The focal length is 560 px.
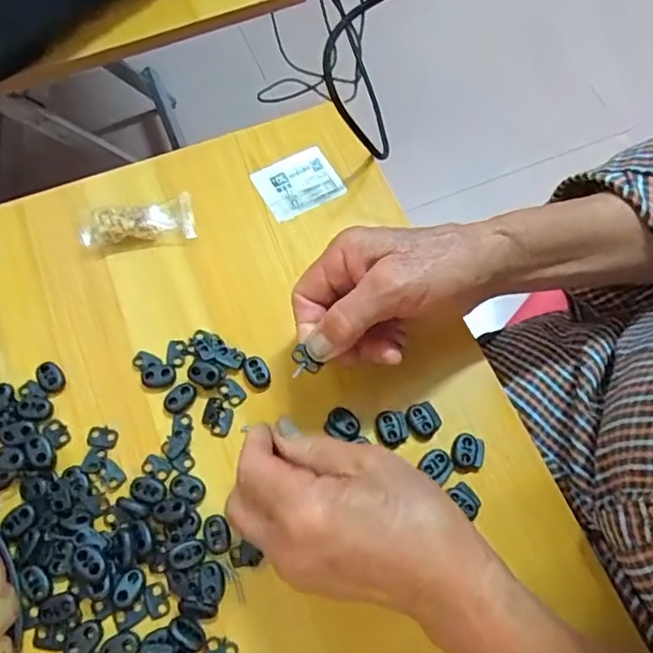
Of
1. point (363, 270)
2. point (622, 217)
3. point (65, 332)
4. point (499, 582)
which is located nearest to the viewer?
point (499, 582)

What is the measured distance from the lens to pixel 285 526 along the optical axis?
24.1 centimetres

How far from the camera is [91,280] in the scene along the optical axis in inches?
15.41

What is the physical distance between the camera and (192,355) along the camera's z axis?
373mm

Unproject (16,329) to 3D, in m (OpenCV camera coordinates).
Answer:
(-0.201, 0.002, 0.363)

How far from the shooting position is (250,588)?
31.9cm

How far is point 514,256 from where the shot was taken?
1.034 feet

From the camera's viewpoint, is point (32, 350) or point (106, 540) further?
point (32, 350)

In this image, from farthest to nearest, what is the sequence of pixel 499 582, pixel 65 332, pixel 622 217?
pixel 65 332 > pixel 622 217 > pixel 499 582

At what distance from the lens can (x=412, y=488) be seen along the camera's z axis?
0.253 metres

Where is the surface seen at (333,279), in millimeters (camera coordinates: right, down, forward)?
(4, -27, 317)

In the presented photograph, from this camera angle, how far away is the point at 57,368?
36.5 centimetres

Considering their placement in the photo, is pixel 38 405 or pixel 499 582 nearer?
pixel 499 582

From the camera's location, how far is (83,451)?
1.135 ft

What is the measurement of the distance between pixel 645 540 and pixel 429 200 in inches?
31.04

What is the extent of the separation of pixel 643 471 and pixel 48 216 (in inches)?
15.95

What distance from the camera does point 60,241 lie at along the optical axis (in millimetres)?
388

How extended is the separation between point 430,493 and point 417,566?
0.032 meters

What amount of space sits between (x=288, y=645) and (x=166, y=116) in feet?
3.299

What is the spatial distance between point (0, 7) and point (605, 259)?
0.493 meters

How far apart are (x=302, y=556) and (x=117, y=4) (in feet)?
1.606

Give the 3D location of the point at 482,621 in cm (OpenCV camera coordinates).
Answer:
(6.7, 12.6, 24.0)

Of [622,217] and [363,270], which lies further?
[622,217]
